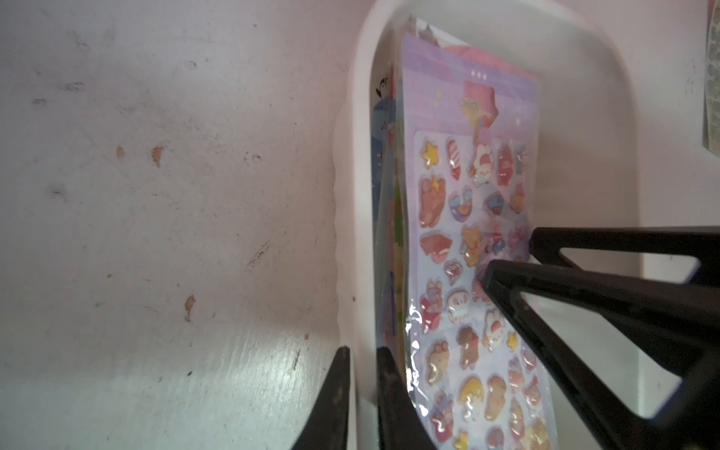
larger camera distance the spot at pixel [554, 284] or the spot at pixel [303, 225]: the spot at pixel [303, 225]
line length the spot at pixel [495, 234] to the spot at pixel [242, 153]: 13.1 cm
camera-to-spot at pixel [90, 296] distance: 10.1 cm
extra camera distance the spot at pixel [314, 297] compared to the spot at pixel [399, 227]: 2.7 cm
